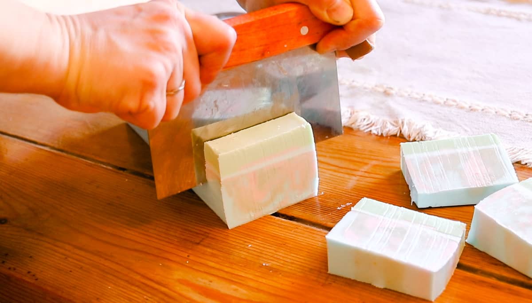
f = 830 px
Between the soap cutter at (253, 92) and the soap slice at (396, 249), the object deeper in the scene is the soap cutter.
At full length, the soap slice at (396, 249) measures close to 7.0 cm.
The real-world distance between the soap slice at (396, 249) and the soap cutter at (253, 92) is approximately 13.0 cm.
